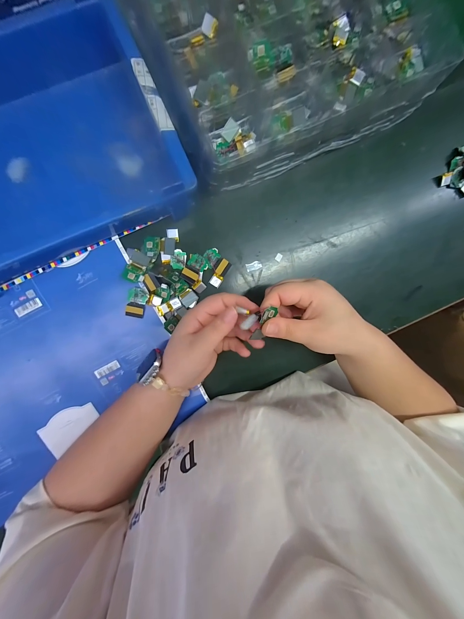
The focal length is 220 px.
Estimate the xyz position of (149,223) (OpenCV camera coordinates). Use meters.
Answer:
(-0.105, -0.110, 0.284)

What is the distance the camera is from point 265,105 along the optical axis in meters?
0.254

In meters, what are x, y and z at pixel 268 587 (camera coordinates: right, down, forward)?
(0.024, 0.184, 0.148)

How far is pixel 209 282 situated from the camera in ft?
0.987

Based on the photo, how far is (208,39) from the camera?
0.242 m

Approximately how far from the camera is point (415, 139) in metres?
0.319

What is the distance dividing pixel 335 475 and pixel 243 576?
0.093 metres

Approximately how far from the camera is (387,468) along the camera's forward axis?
7.16 inches

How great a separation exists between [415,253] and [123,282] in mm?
414

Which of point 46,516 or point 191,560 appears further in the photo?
point 46,516

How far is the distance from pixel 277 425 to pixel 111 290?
0.250m

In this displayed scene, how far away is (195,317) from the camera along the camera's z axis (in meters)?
0.243

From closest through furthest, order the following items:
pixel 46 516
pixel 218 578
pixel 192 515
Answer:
1. pixel 218 578
2. pixel 192 515
3. pixel 46 516

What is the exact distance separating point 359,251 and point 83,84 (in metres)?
0.413

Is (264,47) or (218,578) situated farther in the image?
(264,47)

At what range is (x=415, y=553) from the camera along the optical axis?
14.0 centimetres

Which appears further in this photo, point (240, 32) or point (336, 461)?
point (240, 32)

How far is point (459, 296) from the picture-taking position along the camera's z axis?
35.1 cm

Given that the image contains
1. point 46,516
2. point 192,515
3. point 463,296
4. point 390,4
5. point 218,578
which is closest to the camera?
point 218,578

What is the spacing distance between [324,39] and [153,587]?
0.514 metres

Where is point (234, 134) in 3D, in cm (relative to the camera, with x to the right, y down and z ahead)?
(0.3, -19.8, 25.2)

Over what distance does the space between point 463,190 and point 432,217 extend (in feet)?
0.206

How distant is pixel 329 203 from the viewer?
31.3 centimetres
